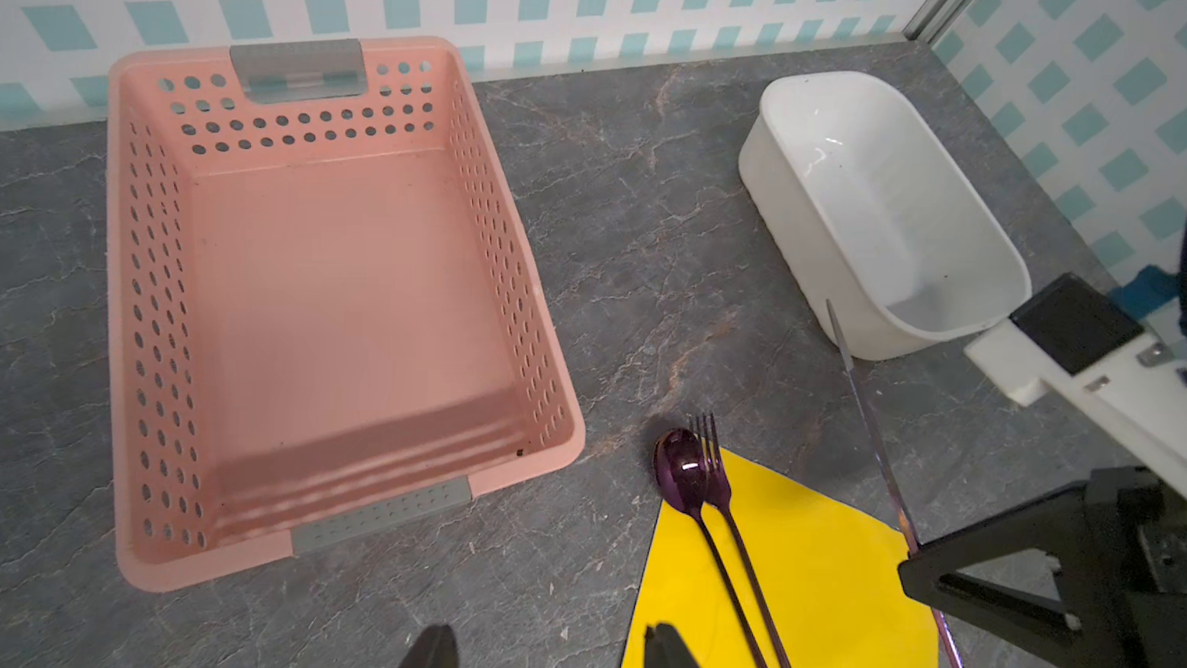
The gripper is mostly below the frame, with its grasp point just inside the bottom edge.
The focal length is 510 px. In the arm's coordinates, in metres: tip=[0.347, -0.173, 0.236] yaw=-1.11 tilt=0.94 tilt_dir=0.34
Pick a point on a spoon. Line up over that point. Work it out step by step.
Spoon: at (678, 468)
Spot straight below the gripper: (476, 643)
Offset right in the image ≈ 0.125 m
Offset up in the image ≈ 0.094 m
Image right, in the arm's axes = (cos(yaw), sin(yaw)) = (cos(-1.11), sin(-1.11)) = (0.445, -0.896)
Image up, in the arm's axes = (-sin(yaw), cos(yaw)) = (0.896, 0.445)
Move = offset right × image right + offset up × image up = 0.125 × (0.445, -0.896) + 0.094 × (0.896, 0.445) = (0.140, -0.070) m
Target = tip + move = (0.347, -0.173) + (0.140, -0.070) = (0.487, -0.243) m
Length of the move = √(0.140² + (-0.070)²) = 0.157 m
Lined up before moving (within 0.02 m)? 0.157 ≥ 0.02, so no
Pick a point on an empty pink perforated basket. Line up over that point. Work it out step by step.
Empty pink perforated basket: at (156, 319)
Spot straight below the gripper: (476, 643)
Offset right in the image ≈ -0.186 m
Offset up in the image ≈ 0.149 m
Image right, in the arm's axes = (cos(yaw), sin(yaw)) = (cos(-1.11), sin(-1.11)) = (0.445, -0.896)
Image up, in the arm's axes = (-sin(yaw), cos(yaw)) = (0.896, 0.445)
Move = offset right × image right + offset up × image up = -0.186 × (0.445, -0.896) + 0.149 × (0.896, 0.445) = (0.051, 0.233) m
Target = tip + move = (0.347, -0.173) + (0.051, 0.233) = (0.398, 0.060) m
Length of the move = √(0.051² + 0.233²) = 0.239 m
Lined up before moving (within 0.02 m)? 0.239 ≥ 0.02, so no
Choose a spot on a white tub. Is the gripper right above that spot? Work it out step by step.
White tub: at (789, 183)
Spot straight below the gripper: (476, 643)
Offset right in the image ≈ 0.230 m
Offset up in the image ≈ 0.308 m
Image right, in the arm's axes = (cos(yaw), sin(yaw)) = (cos(-1.11), sin(-1.11)) = (0.445, -0.896)
Image up, in the arm's axes = (-sin(yaw), cos(yaw)) = (0.896, 0.445)
Move = offset right × image right + offset up × image up = 0.230 × (0.445, -0.896) + 0.308 × (0.896, 0.445) = (0.378, -0.069) m
Target = tip + move = (0.347, -0.173) + (0.378, -0.069) = (0.725, -0.242) m
Length of the move = √(0.378² + (-0.069)²) = 0.384 m
Lined up (within 0.02 m)? 0.384 ≥ 0.02, so no
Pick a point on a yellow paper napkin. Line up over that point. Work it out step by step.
Yellow paper napkin: at (837, 595)
Spot straight below the gripper: (476, 643)
Offset right in the image ≈ 0.238 m
Offset up in the image ≈ 0.025 m
Image right, in the arm's axes = (cos(yaw), sin(yaw)) = (cos(-1.11), sin(-1.11)) = (0.445, -0.896)
Image up, in the arm's axes = (-sin(yaw), cos(yaw)) = (0.896, 0.445)
Move = offset right × image right + offset up × image up = 0.238 × (0.445, -0.896) + 0.025 × (0.896, 0.445) = (0.128, -0.202) m
Target = tip + move = (0.347, -0.173) + (0.128, -0.202) = (0.475, -0.375) m
Length of the move = √(0.128² + (-0.202)²) = 0.239 m
Lined up before moving (within 0.02 m)? 0.239 ≥ 0.02, so no
